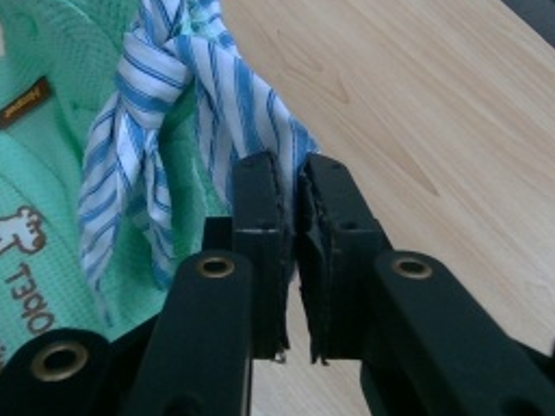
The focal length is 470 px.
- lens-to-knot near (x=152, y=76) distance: 4 inches.
